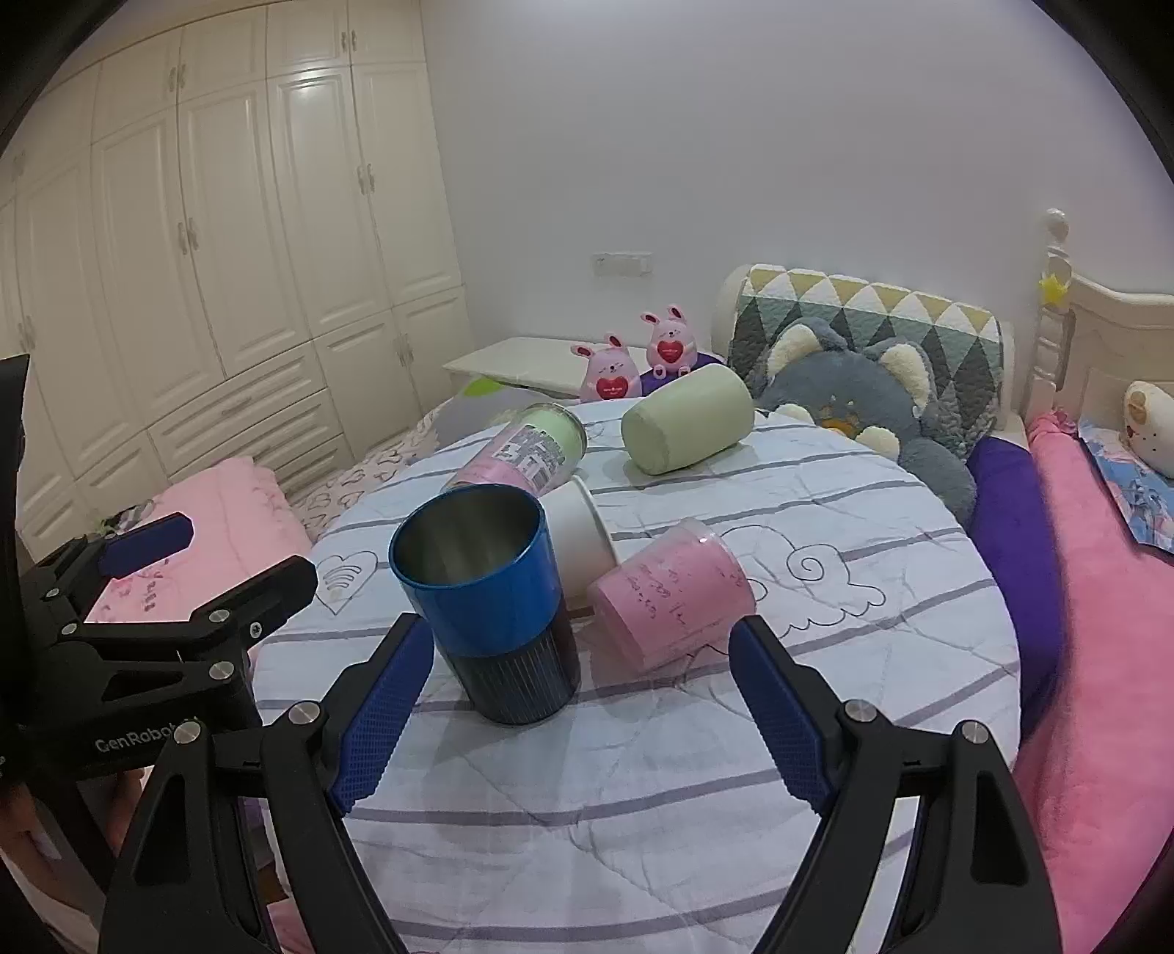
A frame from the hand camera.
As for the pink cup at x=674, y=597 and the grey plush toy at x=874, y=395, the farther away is the grey plush toy.
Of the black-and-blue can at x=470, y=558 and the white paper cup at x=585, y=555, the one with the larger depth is the white paper cup.
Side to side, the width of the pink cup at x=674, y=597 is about 2.8 inches.
